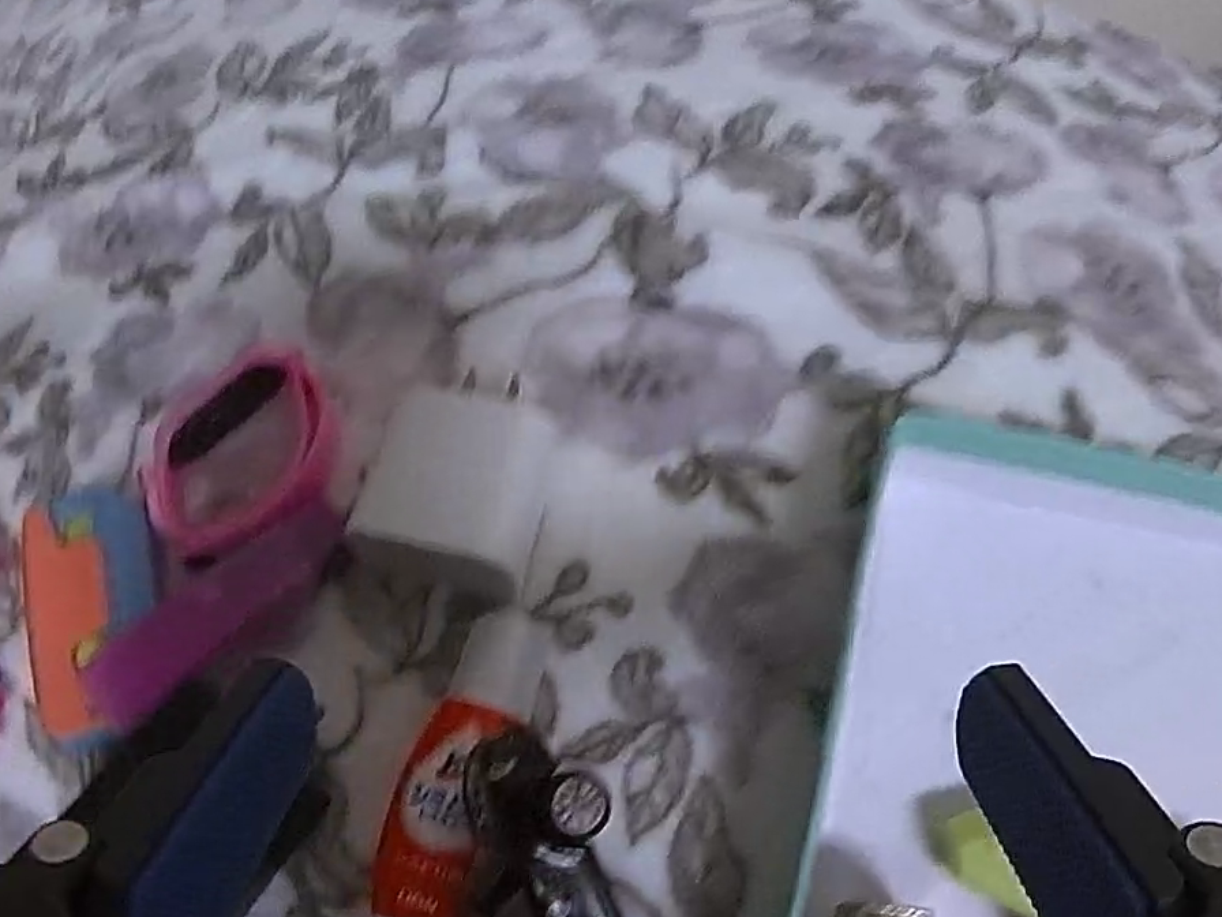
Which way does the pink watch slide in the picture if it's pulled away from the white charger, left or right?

left

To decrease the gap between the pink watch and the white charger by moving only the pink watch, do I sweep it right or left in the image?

right

